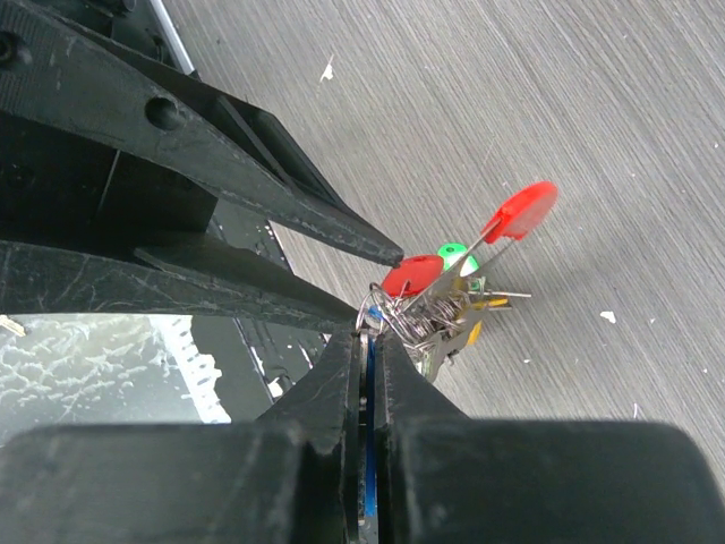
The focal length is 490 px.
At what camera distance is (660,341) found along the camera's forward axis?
0.32m

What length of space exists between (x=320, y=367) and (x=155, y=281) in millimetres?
61

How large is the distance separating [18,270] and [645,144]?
35.2 centimetres

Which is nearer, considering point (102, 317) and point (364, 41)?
point (364, 41)

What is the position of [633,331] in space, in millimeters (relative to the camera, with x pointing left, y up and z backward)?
(-183, -40, -321)

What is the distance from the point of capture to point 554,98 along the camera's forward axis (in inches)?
13.46

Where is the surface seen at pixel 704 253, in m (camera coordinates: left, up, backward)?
(-0.224, 0.012, -0.311)

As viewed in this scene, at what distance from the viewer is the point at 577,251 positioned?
33.3 centimetres

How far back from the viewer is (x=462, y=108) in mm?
360

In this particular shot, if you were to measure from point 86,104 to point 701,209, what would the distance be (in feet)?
1.14

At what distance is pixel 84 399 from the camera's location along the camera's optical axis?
0.44 meters

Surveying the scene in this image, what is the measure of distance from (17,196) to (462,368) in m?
0.29

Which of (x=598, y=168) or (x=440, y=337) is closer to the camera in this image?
(x=440, y=337)

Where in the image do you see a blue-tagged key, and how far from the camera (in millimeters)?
(368,354), 117 millimeters

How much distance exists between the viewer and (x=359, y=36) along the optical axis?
0.39 metres

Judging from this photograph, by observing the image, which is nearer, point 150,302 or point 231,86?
point 150,302

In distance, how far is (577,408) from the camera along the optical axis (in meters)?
0.33

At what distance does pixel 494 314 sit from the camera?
34.8 cm
